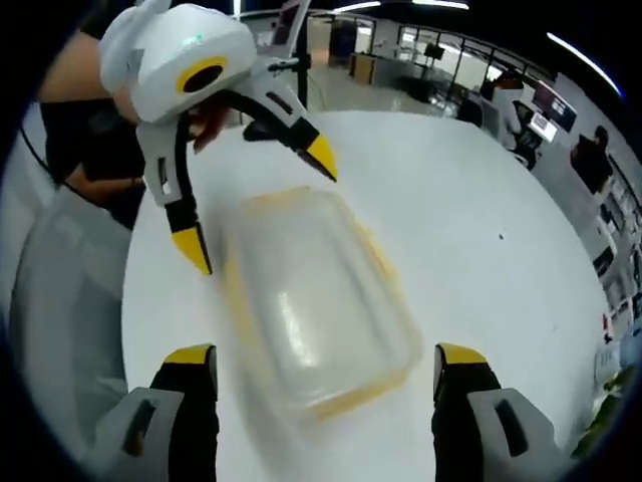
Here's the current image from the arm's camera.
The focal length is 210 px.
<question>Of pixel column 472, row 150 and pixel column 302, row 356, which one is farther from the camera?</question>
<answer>pixel column 472, row 150</answer>
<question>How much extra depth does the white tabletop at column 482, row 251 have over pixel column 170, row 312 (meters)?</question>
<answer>0.072</answer>
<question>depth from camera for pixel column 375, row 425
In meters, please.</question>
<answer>0.140</answer>
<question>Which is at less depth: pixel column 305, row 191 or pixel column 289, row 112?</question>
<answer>pixel column 289, row 112</answer>
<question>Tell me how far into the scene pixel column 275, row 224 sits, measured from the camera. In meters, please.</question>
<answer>0.265</answer>
